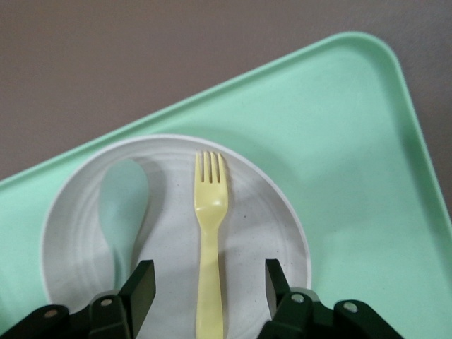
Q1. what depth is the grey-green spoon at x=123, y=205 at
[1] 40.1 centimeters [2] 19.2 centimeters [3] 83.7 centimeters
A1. [2]

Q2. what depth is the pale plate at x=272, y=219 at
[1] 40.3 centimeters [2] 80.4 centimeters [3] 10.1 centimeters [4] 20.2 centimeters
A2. [4]

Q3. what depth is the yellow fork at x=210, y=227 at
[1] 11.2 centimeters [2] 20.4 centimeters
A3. [2]

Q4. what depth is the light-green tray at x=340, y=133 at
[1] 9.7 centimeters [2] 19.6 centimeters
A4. [2]

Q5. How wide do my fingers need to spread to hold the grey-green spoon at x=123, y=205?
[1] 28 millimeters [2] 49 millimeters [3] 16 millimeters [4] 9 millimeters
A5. [1]

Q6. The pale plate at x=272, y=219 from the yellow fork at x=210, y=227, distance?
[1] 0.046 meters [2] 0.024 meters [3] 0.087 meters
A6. [1]

